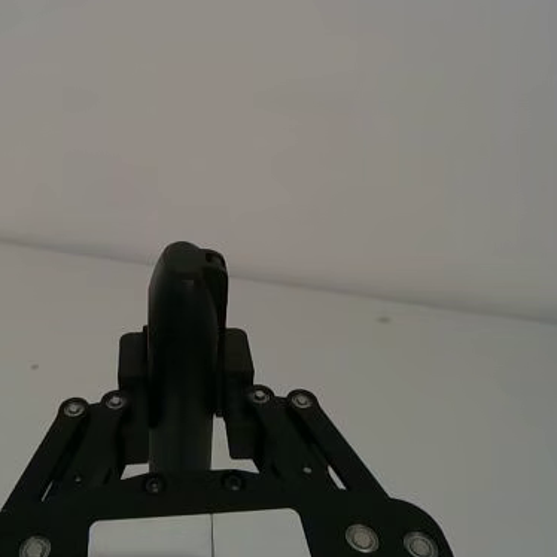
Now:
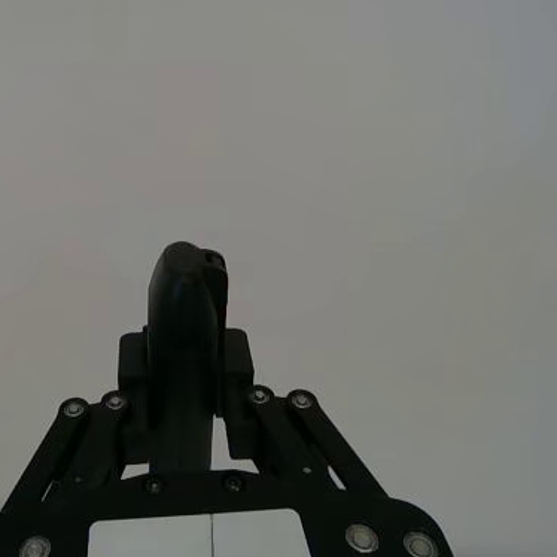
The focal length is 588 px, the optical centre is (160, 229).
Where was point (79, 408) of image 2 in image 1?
on the gripper
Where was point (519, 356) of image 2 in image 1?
[405, 79]
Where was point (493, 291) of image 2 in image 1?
[399, 2]
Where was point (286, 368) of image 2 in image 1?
[175, 69]
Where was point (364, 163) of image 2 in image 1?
out of view
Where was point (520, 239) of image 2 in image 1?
out of view
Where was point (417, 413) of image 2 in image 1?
[296, 131]
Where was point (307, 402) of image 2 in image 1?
on the gripper
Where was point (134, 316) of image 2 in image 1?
out of view
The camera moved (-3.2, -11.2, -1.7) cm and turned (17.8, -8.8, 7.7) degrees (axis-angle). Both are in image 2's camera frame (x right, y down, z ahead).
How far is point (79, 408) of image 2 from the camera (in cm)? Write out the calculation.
Match in image 1: it moves with the camera, so can't triangulate
Depth by eye: about 14.6 cm
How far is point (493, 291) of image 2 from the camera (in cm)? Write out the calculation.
Match in image 1: (399, 2)
Lens distortion: small
With the camera's turn undone = (399, 2) rotated by (-17.8, 8.8, -7.7) degrees = (467, 151)
Shift in y = 151 - 291 = -140 px
Pixels from centre = 151 - 229 = -78 px
Depth = (focal length * move down - pixels from centre * move ahead) / shift = (588 * (-11.2) - (-78) * (-1.7)) / (-140) = (-6585.6 - 132.6) / (-140) = -6718.2 / (-140) = 48.0 cm
